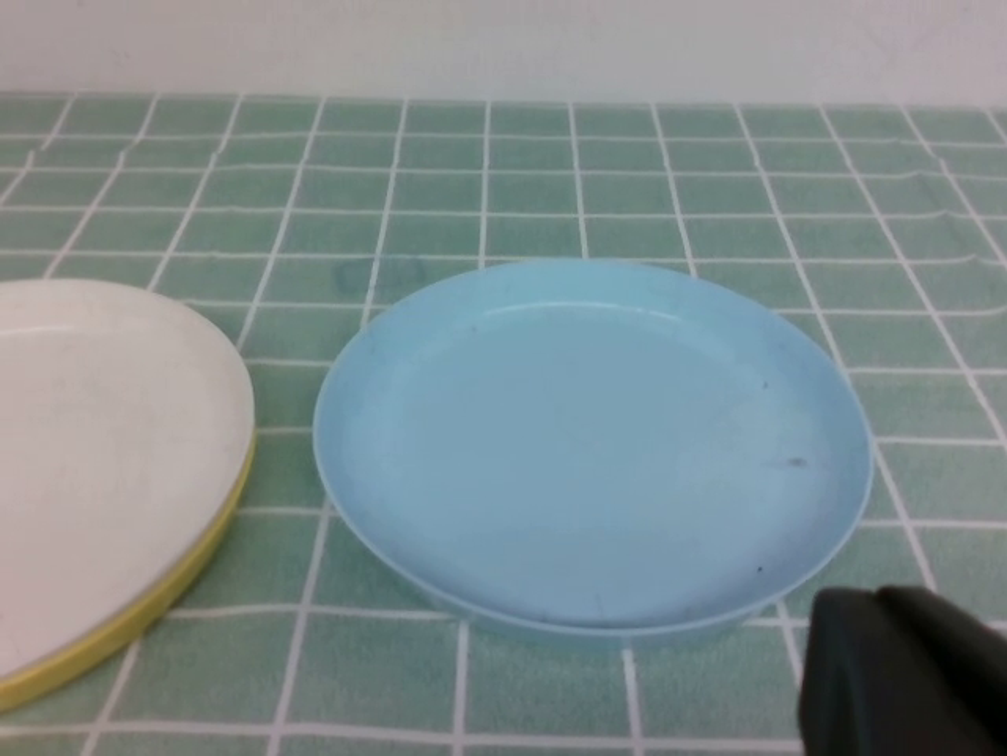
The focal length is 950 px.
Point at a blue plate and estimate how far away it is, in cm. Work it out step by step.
Pixel: (590, 443)
Endpoints: (313, 422), (872, 474)
Size in the image = √((872 - 313)² + (474 - 422)²) = 561 px
Actual size ≈ 18.7 cm
Distance = focal length · actual size / size in the image = 950 · 18.7 / 561 = 31.7 cm
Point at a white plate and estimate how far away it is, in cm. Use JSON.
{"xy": [95, 457], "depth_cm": 33.3}
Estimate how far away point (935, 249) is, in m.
0.436
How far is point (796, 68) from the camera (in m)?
0.521
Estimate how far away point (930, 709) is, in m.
0.084
